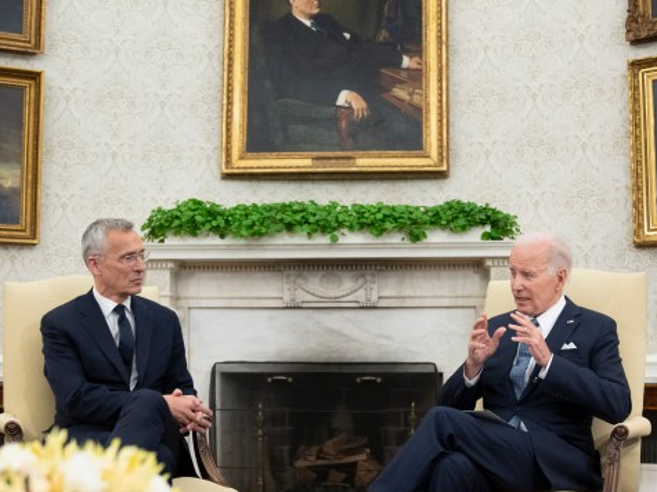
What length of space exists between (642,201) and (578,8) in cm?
137

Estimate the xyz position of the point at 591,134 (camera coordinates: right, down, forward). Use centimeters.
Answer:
(173, -73, 569)

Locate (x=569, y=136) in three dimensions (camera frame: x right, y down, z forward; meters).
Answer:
(1.59, -0.72, 5.72)

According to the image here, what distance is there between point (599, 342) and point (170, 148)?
3.59 meters

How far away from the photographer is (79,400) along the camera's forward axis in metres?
3.16

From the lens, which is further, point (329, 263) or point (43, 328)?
point (329, 263)

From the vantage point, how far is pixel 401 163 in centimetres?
576

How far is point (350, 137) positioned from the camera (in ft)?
19.2

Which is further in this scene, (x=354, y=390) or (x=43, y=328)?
(x=354, y=390)

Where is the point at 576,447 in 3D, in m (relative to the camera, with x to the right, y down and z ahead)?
(0.91, 0.74, 3.09)

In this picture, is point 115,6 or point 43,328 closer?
point 43,328

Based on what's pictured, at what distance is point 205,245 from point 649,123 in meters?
2.91

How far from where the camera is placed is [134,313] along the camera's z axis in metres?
3.49

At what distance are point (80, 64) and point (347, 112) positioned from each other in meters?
1.85

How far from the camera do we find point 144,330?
3461 mm

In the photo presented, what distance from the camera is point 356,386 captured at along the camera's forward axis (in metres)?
5.18

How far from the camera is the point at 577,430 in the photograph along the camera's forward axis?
3.10m

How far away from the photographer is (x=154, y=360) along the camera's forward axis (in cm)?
346

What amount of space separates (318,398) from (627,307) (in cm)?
225

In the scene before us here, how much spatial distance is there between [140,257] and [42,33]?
3.06 m

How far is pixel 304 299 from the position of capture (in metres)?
5.31
